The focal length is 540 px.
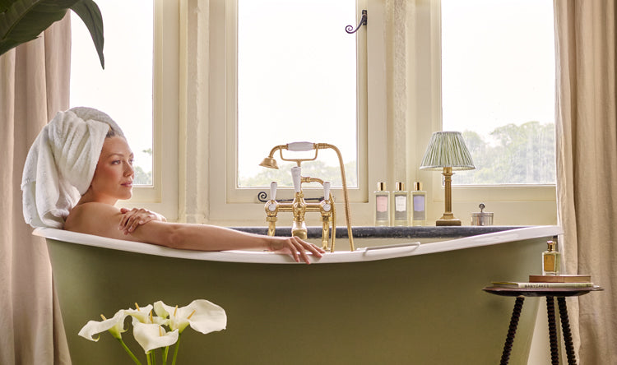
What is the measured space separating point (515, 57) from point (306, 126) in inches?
41.4

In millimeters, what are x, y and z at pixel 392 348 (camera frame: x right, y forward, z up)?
(227, 1467, -454)

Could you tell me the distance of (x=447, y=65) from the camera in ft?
8.54

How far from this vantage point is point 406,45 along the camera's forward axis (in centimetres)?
256

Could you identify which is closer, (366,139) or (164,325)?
(164,325)

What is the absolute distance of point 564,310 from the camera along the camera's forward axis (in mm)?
1581

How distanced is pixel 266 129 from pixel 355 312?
4.43ft

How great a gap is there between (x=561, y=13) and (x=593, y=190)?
0.76 m

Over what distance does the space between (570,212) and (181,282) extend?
1626mm

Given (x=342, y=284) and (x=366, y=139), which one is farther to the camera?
(x=366, y=139)

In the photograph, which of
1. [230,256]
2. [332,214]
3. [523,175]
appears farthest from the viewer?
[523,175]

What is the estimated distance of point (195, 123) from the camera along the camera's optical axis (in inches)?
98.7

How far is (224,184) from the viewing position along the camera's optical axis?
2.58 meters

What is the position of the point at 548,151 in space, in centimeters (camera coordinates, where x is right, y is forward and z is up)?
(113, 253, 15)

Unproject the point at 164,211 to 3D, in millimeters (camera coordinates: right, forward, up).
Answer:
(-678, 2543, -138)

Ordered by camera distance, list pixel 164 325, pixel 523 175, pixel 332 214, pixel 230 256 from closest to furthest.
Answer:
pixel 164 325
pixel 230 256
pixel 332 214
pixel 523 175

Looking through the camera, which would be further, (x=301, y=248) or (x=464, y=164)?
(x=464, y=164)

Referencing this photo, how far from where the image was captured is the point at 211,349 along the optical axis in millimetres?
1436

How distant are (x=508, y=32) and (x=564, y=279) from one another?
1475mm

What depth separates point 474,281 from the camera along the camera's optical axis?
151 centimetres

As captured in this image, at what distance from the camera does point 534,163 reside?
8.34 ft

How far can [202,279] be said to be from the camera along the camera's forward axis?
142 centimetres

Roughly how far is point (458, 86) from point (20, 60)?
1964 mm
